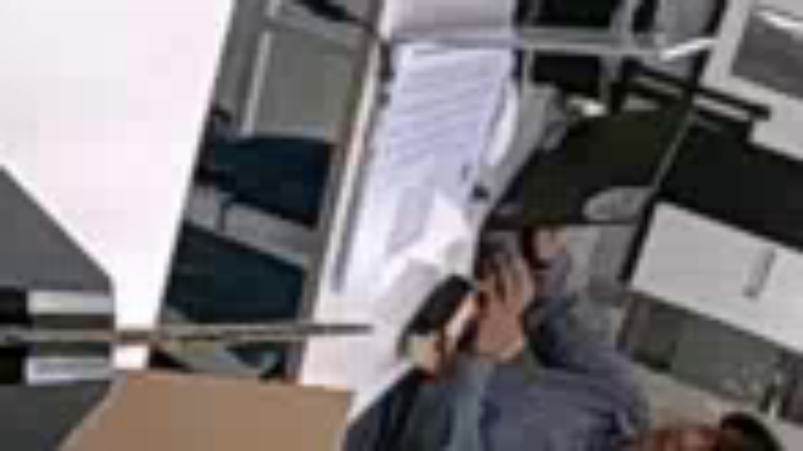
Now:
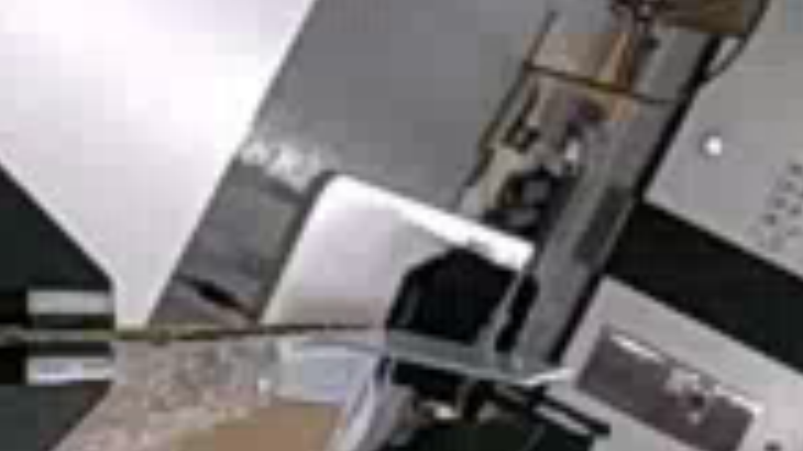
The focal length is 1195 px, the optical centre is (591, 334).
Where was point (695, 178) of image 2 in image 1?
out of view
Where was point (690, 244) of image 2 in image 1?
out of view
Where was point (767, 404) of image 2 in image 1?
out of view
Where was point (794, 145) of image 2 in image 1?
out of view
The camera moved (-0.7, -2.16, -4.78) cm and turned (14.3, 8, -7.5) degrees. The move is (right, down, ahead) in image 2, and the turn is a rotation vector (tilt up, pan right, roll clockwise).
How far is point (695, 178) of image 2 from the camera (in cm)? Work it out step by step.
Same point in image 1: out of view, so can't triangulate
Depth by eye ≈ 816.6 cm
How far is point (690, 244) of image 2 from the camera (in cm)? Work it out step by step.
Same point in image 1: out of view, so can't triangulate
Depth by eye ≈ 820.1 cm
